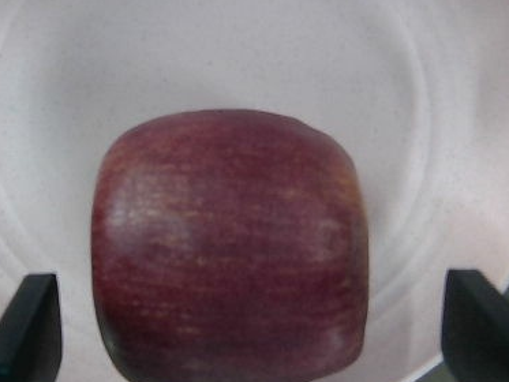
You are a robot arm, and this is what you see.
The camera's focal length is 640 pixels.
Operator: fingertip offset to the dark red apple in gripper frame? Report lengths in centimetres.
Robot: 0.5 left, 2.1 up, 1.6 back
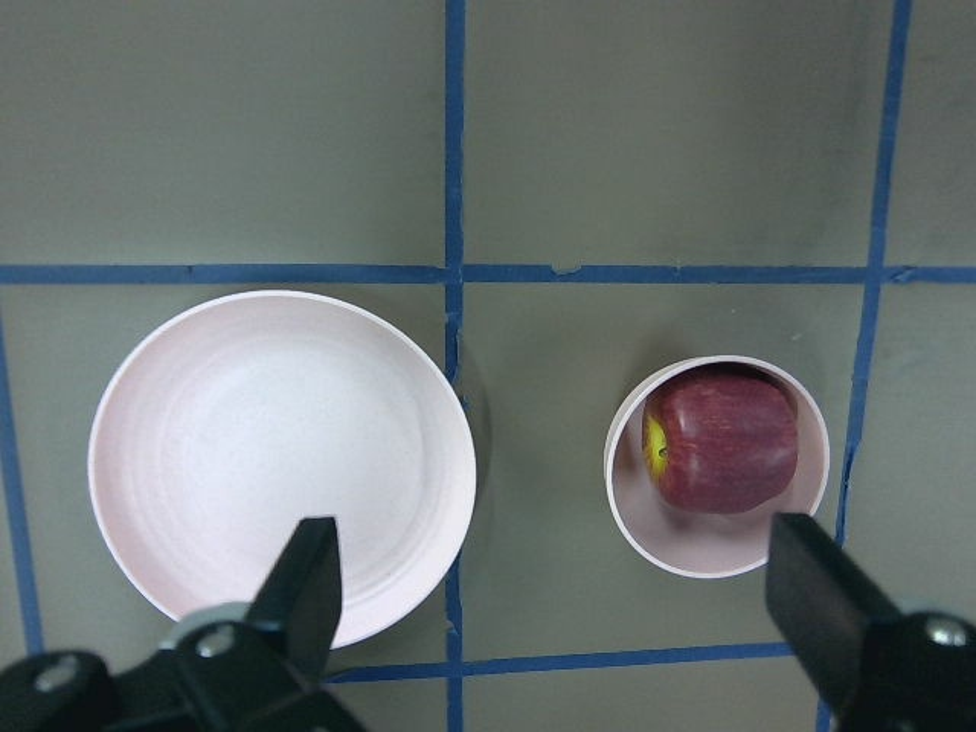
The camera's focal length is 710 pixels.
Operator: fingertip offset to the small deep pink bowl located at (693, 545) in gripper frame? Report lengths in centimetres.
Robot: 9.3 right, 11.4 down, 22.9 forward
